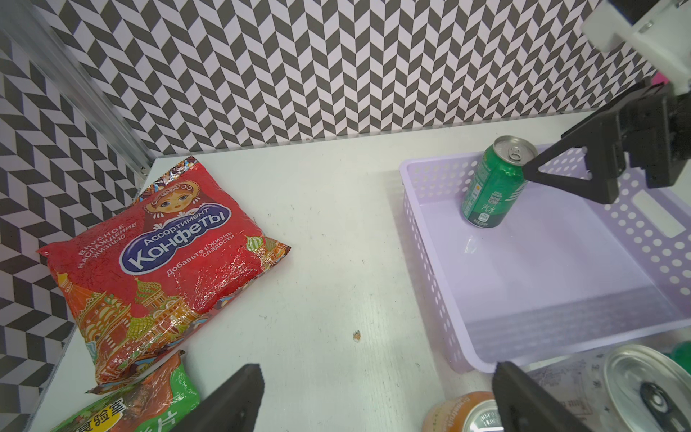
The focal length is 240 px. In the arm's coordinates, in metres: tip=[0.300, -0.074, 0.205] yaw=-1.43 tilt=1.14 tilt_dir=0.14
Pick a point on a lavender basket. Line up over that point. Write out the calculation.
Lavender basket: pixel (572, 279)
Where the gripper would land: (366, 410)
Offset right in the picture ≈ 0.281 m
Offset up in the picture ≈ 0.140 m
Picture right, in the arm's axes = (cos(yaw), sin(yaw)) = (cos(-1.43), sin(-1.43)) = (0.140, -0.990)
Picture up, in the arm's axes = (-sin(yaw), cos(yaw)) = (0.990, 0.140)
Move = offset right * picture right + offset up * picture up = 0.281 * (0.140, -0.990) + 0.140 * (0.990, 0.140) = (0.178, -0.259) m
Goal = tip + move = (0.300, -0.074) + (0.178, -0.259) = (0.478, -0.333) m
Length of the move = sqrt(0.178^2 + (-0.259)^2) = 0.314 m
Already lined up (within 0.02 m)? 0.314 >= 0.02, so no
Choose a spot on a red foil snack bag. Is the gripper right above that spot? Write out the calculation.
Red foil snack bag: pixel (149, 272)
Where the gripper would land: (366, 410)
Offset right in the picture ≈ -0.263 m
Offset up in the picture ≈ 0.126 m
Picture right, in the arm's axes = (cos(yaw), sin(yaw)) = (cos(-1.43), sin(-1.43)) = (0.140, -0.990)
Picture up, in the arm's axes = (-sin(yaw), cos(yaw)) = (0.990, 0.140)
Move = offset right * picture right + offset up * picture up = -0.263 * (0.140, -0.990) + 0.126 * (0.990, 0.140) = (0.088, 0.278) m
Goal = tip + move = (0.300, -0.074) + (0.088, 0.278) = (0.388, 0.204) m
Length of the move = sqrt(0.088^2 + 0.278^2) = 0.292 m
Lined up (within 0.02 m)? 0.292 >= 0.02, so no
